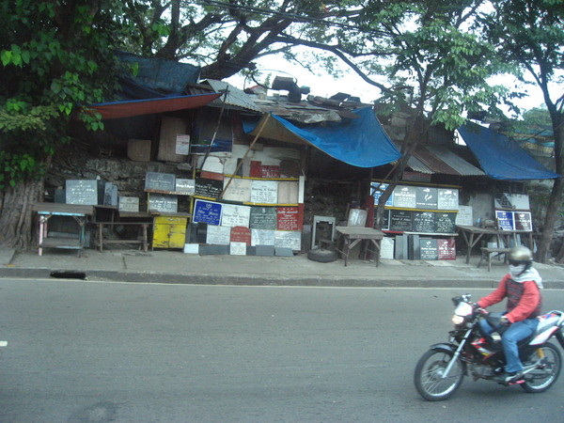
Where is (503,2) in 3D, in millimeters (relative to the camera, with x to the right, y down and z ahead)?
(5259, -4969, 10992)

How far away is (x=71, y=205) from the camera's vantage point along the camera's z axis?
936 centimetres

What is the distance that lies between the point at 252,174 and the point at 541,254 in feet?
27.4

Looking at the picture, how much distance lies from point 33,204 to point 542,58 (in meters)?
12.4

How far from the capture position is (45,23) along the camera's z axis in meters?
8.85

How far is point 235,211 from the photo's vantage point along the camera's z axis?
1104 centimetres

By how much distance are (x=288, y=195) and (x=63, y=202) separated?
5012 millimetres

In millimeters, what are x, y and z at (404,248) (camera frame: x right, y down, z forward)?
(3167, 959, 11945)

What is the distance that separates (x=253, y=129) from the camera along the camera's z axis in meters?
10.7

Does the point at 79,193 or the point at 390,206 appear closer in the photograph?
the point at 79,193

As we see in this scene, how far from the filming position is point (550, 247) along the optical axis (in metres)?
13.7

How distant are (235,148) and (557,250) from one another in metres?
10.1

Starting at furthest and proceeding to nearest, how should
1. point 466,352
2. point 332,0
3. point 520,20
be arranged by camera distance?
point 332,0
point 520,20
point 466,352

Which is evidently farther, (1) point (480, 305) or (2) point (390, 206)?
(2) point (390, 206)

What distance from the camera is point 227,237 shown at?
11.0m

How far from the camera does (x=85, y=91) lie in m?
8.81

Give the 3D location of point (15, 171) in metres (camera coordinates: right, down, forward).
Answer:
(-5.08, -0.76, 8.82)

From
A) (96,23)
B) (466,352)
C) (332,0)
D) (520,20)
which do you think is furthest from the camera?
(332,0)

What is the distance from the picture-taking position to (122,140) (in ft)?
36.0

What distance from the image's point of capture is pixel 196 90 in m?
10.9

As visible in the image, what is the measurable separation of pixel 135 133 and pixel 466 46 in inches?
299

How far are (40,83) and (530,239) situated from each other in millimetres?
12746

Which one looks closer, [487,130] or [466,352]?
[466,352]
